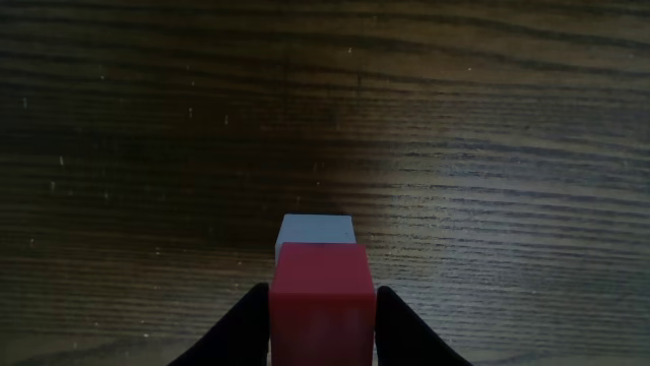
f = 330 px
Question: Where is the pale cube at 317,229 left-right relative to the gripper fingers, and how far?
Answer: 2 mm left

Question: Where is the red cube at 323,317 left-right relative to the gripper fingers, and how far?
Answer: 2 mm right

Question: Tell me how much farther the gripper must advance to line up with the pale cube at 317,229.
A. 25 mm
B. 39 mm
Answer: A

